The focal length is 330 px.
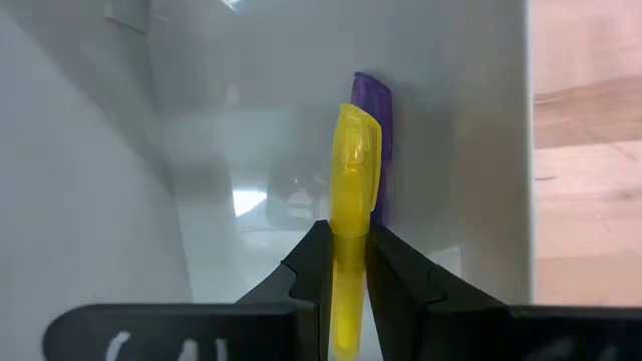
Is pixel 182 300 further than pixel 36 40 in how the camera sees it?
Yes

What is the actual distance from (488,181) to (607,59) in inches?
2.22

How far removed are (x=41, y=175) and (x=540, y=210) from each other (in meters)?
0.172

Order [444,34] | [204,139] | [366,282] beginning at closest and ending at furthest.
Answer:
1. [366,282]
2. [444,34]
3. [204,139]

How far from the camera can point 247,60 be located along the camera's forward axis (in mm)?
134

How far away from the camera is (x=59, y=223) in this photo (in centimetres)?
10.3

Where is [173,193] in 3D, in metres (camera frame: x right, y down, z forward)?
(-0.069, 0.004, 0.149)

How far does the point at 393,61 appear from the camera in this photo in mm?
124

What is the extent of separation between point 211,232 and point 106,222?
43mm

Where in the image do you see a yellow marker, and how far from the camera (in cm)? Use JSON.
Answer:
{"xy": [353, 191], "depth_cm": 9.0}

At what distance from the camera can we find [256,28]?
5.15 inches

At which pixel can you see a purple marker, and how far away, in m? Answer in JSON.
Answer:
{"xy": [377, 98], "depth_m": 0.122}

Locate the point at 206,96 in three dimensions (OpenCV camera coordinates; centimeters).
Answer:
(-5.0, -3.7, 13.9)

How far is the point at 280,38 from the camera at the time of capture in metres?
0.130

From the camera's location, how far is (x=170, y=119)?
0.470 ft

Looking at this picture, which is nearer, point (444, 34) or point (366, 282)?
point (366, 282)

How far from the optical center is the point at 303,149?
0.448ft

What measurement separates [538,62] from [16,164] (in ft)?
0.564

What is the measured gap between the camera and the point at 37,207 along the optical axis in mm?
97
